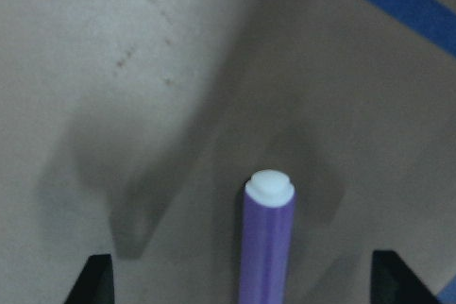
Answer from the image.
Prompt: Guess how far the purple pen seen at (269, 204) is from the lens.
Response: about 13.5 centimeters

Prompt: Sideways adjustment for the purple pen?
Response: right: 0.7 centimeters

